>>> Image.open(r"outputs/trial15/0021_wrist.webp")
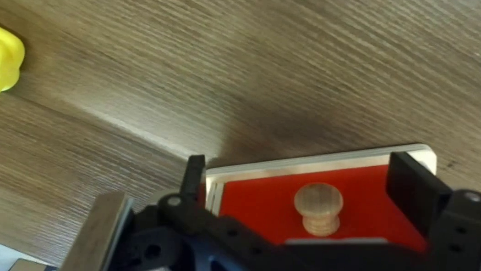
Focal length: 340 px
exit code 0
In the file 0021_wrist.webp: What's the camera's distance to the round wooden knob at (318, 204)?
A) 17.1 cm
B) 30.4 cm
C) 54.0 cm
A)
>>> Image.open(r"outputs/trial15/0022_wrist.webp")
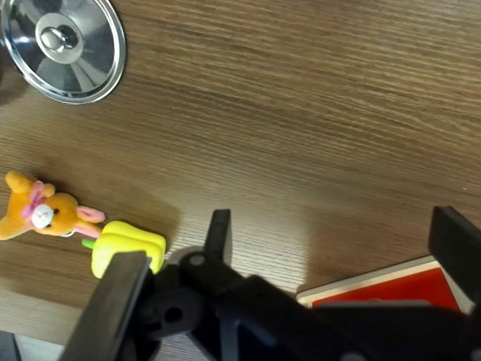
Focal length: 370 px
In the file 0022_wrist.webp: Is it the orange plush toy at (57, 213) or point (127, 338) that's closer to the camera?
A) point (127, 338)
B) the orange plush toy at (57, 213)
A)
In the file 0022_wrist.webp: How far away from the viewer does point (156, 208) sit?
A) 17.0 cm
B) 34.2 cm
B)
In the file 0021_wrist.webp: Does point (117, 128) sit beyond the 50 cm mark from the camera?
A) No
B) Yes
A)
